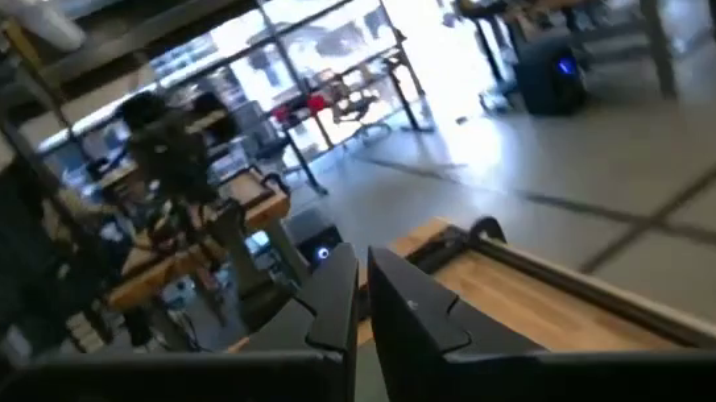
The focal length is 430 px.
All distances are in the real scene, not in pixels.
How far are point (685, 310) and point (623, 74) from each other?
2681 millimetres

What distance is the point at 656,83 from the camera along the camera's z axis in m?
3.108

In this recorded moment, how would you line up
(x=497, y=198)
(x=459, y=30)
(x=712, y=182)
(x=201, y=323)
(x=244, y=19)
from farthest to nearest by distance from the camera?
(x=459, y=30), (x=244, y=19), (x=497, y=198), (x=201, y=323), (x=712, y=182)

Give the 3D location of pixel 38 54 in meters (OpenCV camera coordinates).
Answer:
(-2.665, -1.223, 3.345)

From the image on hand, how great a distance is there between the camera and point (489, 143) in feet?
11.517

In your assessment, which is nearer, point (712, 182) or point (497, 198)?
point (712, 182)

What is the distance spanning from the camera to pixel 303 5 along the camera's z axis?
13.566ft

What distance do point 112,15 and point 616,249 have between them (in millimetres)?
4026

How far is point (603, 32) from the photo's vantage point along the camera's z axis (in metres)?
3.147

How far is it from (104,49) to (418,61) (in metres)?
3.055

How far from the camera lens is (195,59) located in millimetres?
3888

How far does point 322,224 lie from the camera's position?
7.049ft

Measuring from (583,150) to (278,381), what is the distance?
3076 mm

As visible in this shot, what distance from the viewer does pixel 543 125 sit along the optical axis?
10.934 feet

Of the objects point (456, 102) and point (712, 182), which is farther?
point (456, 102)

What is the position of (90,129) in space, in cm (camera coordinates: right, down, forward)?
(-239.2, -63.6, 363.7)

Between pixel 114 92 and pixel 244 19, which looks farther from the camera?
pixel 244 19

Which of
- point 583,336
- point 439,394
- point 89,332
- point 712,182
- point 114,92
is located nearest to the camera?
point 439,394

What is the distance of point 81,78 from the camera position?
354.3cm

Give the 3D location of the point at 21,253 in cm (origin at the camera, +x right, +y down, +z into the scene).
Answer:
(-125.3, 19.7, 150.7)

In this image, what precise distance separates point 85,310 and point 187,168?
1.428 m

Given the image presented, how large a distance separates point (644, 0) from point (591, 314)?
3169 mm

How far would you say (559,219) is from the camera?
7.323ft
